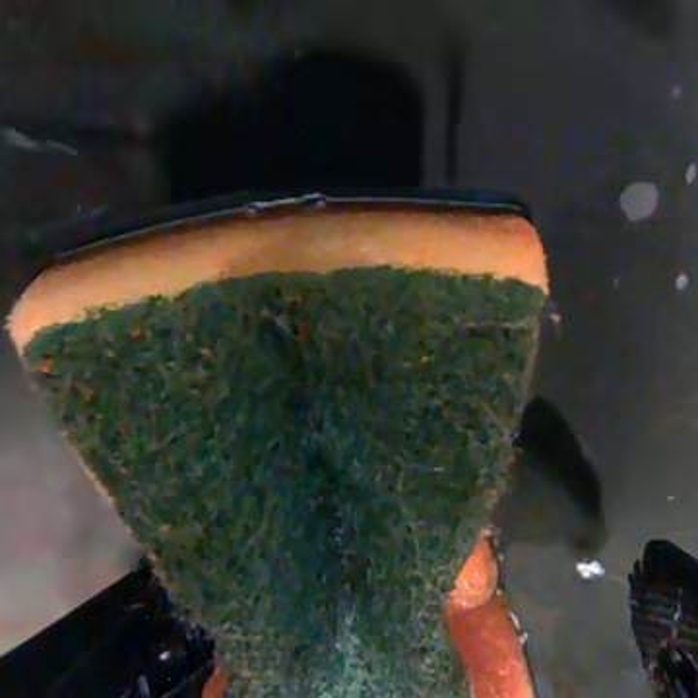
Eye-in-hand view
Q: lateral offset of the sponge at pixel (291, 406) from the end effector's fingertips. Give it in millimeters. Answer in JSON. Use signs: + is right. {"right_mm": -12}
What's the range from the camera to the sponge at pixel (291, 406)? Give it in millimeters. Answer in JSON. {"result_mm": 62}
